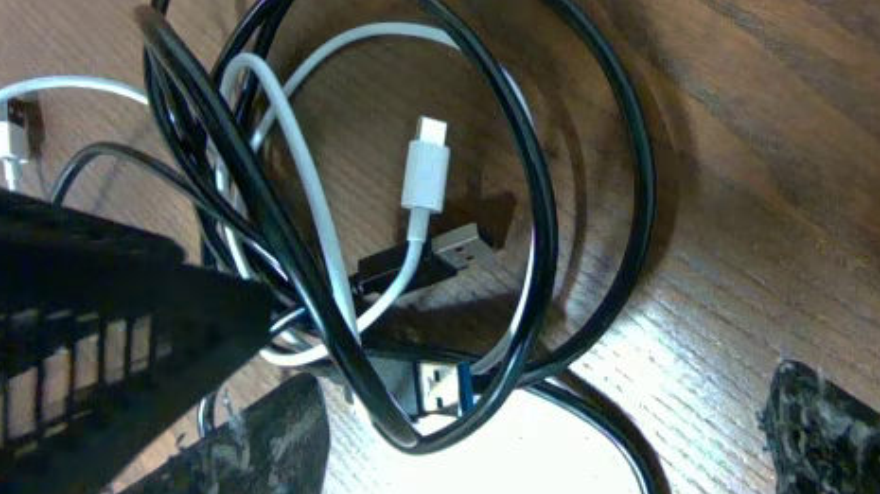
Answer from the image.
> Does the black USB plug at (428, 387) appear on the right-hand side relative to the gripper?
Nope.
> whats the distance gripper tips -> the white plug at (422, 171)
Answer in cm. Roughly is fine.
Something like 8 cm.
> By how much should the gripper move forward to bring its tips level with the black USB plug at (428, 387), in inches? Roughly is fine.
2 in along the approach axis.
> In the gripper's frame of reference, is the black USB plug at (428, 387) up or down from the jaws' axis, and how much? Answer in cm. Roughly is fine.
Move the gripper 3 cm down.
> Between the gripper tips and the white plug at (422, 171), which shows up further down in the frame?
In the frame, the gripper tips appear further down.
